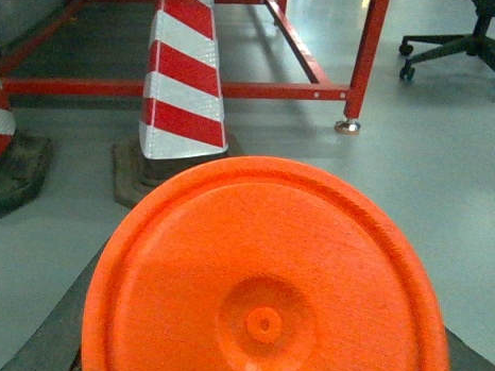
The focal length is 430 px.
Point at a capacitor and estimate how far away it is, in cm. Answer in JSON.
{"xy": [266, 285], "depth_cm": 6.2}
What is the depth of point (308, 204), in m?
0.064
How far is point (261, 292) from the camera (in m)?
0.062
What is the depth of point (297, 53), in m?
1.654
